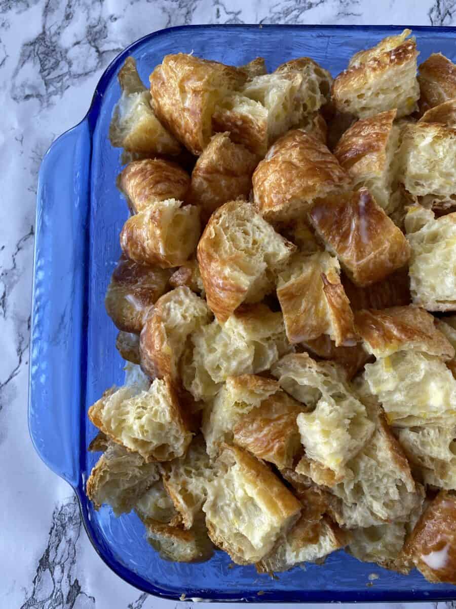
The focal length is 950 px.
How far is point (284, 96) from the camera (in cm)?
37.4
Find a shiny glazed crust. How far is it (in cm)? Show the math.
Position in the image: (359, 235)
Endpoints: (325, 199), (394, 270)
Size in pixels = sqrt((394 - 325)^2 + (270 - 199)^2) = 99 px
Actual size ≈ 3.7 cm
Distance = focal length * actual size / size in pixels = 950 * 3.7 / 99 = 35.5 cm
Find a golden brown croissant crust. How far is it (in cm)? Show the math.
Position in the image: (191, 95)
Endpoints: (177, 138), (203, 59)
Size in pixels = sqrt((203 - 177)^2 + (138 - 59)^2) = 83 px
Actual size ≈ 3.3 cm
Distance = focal length * actual size / size in pixels = 950 * 3.3 / 83 = 37.8 cm
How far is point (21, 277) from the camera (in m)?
0.493
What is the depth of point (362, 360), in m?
0.363
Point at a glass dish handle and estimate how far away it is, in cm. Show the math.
Position in the image: (59, 301)
Endpoints: (55, 472), (68, 131)
Size in pixels = sqrt((68 - 55)^2 + (472 - 131)^2) = 341 px
Actual size ≈ 14.9 cm
Distance = focal length * actual size / size in pixels = 950 * 14.9 / 341 = 41.5 cm
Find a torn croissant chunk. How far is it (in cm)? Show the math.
Position in the image: (239, 258)
Endpoints: (225, 320), (249, 204)
Size in pixels = sqrt((249 - 225)^2 + (320 - 204)^2) = 118 px
Actual size ≈ 4.4 cm
Distance = focal length * actual size / size in pixels = 950 * 4.4 / 118 = 35.4 cm
